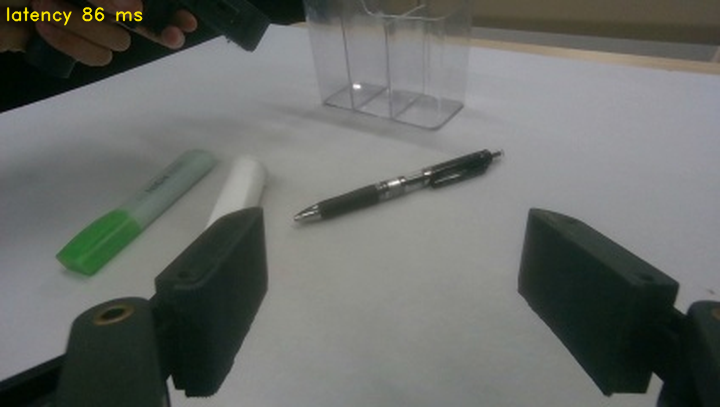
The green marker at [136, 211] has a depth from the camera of 24cm.
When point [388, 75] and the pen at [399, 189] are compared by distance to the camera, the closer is the pen at [399, 189].
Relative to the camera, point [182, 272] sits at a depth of 7cm.
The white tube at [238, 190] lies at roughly 23cm from the camera.
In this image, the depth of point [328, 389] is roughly 15cm.
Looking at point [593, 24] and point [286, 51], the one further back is point [593, 24].
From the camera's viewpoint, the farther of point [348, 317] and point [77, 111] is point [77, 111].
